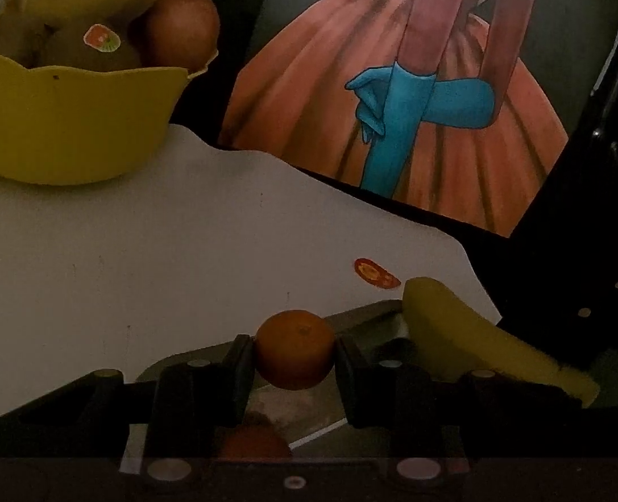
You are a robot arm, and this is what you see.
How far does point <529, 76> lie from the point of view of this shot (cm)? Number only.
60.5

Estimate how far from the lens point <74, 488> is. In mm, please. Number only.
48

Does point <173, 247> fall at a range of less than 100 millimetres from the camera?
Nope

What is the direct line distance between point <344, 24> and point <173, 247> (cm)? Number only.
45.4

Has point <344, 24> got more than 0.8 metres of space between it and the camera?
Nope

